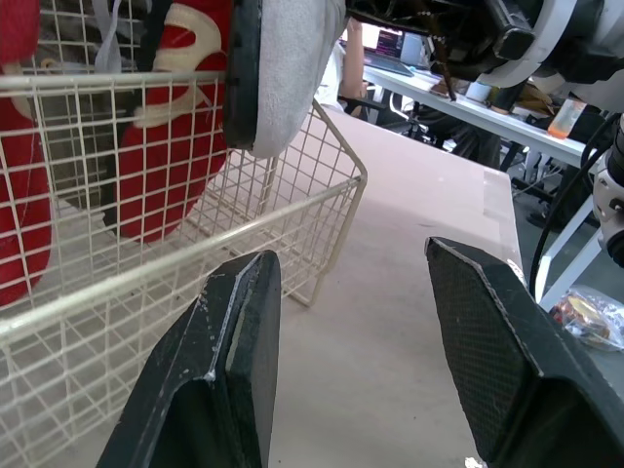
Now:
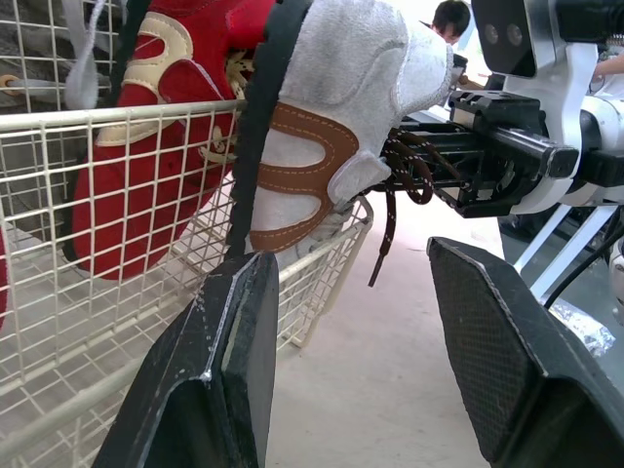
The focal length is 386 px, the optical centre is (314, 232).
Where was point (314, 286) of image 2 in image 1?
[317, 243]
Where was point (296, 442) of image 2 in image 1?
[302, 383]
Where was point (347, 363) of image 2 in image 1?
[352, 320]
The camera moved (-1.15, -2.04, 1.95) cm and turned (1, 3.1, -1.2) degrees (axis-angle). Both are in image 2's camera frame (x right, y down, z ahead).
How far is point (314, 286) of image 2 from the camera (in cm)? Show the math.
Same point in image 1: (317, 243)
Lens distortion: small
Without the rotation = (317, 243) rotated by (-1, -3.1, 1.2) degrees = (296, 250)
Disparity in y = 250 - 286 = -36 px
Pixels from centre = 250 - 232 = 18 px
Depth = (focal length * move down - pixels from centre * move ahead) / disparity = (386 * (-2.04) - 18 * 1.95) / (-36) = (-787.44 - 35.1) / (-36) = -822.54 / (-36) = 22.8 cm
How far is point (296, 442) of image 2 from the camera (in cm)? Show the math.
Same point in image 1: (302, 383)
Lens distortion: small
Without the rotation = (302, 383) rotated by (-1, -3.1, 1.2) degrees = (278, 391)
Disparity in y = 391 - 442 = -51 px
Pixels from centre = 391 - 232 = 159 px
Depth = (focal length * move down - pixels from centre * move ahead) / disparity = (386 * (-2.04) - 159 * 1.95) / (-51) = (-787.44 - 310.05) / (-51) = -1097.49 / (-51) = 21.5 cm
